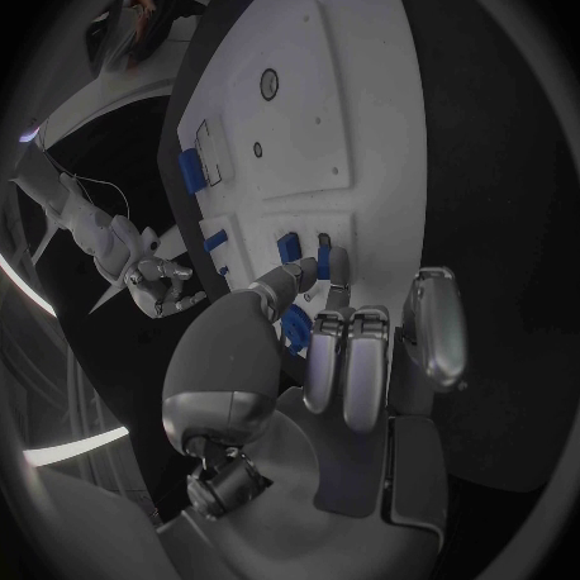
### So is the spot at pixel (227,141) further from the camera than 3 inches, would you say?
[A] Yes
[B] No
A

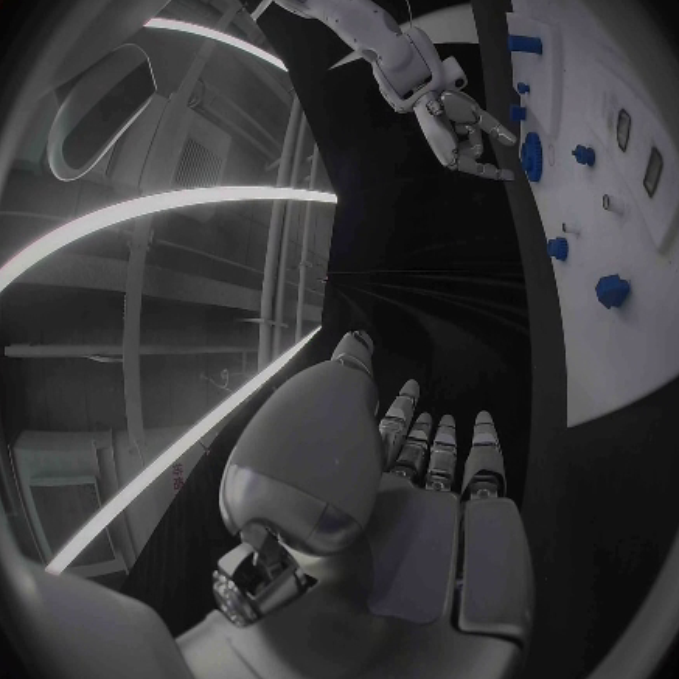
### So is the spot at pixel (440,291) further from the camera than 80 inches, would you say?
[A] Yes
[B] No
B

